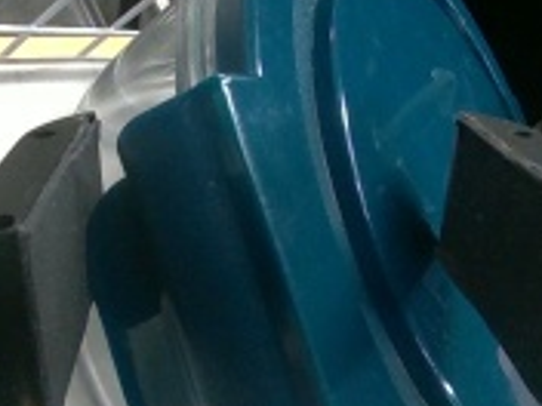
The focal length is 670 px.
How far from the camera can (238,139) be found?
0.267 feet

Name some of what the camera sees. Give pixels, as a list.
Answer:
- dark teal lid (380, 195)

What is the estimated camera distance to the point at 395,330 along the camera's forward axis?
104mm

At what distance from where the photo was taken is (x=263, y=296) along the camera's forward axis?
0.08 meters

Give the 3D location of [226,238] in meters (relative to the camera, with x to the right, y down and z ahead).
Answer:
(-0.006, 0.004, 0.084)

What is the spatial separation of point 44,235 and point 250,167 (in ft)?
0.09

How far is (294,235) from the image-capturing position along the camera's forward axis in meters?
0.08

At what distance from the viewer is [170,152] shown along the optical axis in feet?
0.28

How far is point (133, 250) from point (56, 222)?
0.72 inches

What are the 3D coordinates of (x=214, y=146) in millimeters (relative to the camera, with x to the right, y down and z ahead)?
(-7, -7, 82)

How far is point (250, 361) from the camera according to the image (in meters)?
0.08

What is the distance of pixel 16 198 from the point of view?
0.260ft

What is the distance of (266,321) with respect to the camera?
8.3 cm
